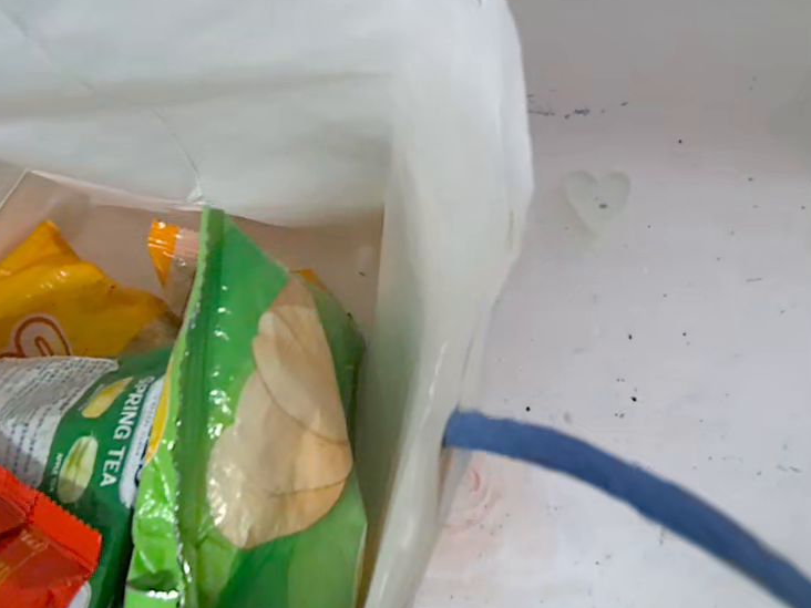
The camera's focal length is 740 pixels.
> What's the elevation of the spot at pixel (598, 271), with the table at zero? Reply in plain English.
It's 0 millimetres up.
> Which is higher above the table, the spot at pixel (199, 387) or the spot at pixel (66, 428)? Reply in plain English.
It's the spot at pixel (199, 387).
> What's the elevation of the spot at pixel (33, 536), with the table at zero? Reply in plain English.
It's 173 millimetres up.
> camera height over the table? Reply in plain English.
The camera is at 366 millimetres.
